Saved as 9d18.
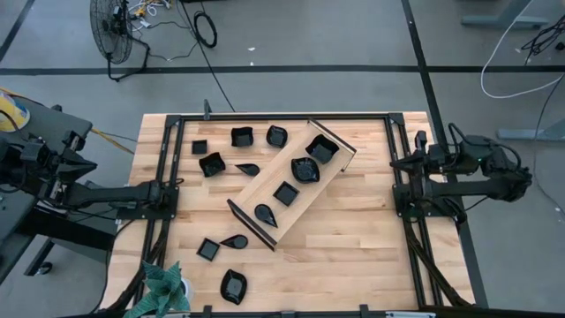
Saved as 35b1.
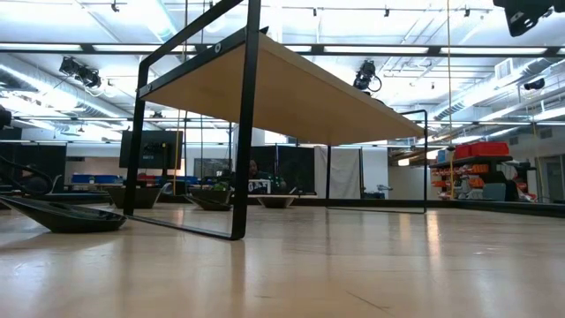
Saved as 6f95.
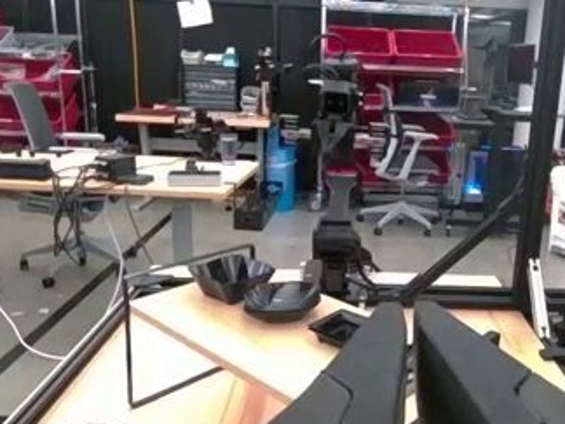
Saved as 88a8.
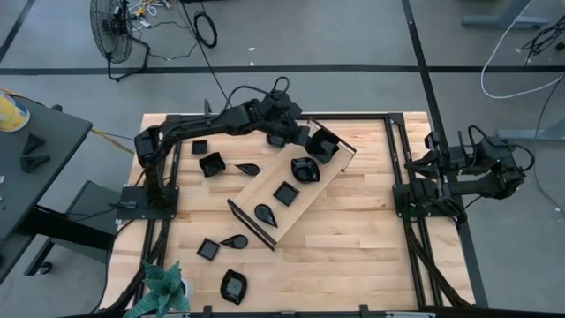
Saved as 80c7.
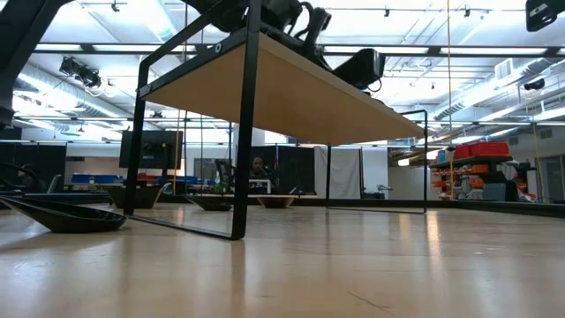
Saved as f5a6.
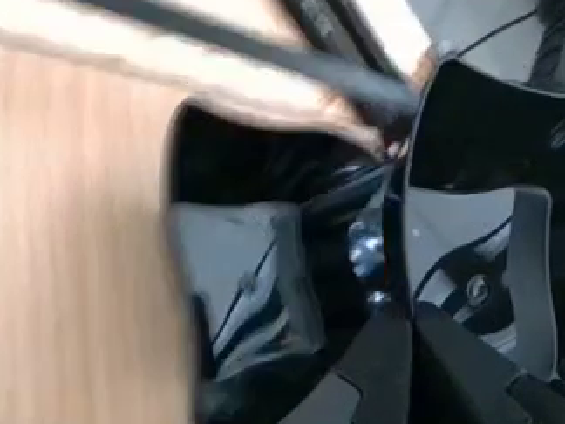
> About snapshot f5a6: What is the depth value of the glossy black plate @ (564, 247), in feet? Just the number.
0.5
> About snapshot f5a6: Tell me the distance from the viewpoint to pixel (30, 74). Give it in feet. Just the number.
0.5
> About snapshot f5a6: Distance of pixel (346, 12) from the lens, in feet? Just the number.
1.6
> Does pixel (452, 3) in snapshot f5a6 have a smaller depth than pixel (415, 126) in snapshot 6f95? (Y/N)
Y
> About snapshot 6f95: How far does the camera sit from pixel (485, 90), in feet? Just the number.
15.5
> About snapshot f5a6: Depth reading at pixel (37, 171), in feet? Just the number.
0.5
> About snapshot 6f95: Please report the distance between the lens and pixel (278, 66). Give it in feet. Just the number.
16.3
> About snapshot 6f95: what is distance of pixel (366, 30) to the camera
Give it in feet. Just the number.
15.3
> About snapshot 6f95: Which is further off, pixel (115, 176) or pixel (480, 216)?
pixel (480, 216)
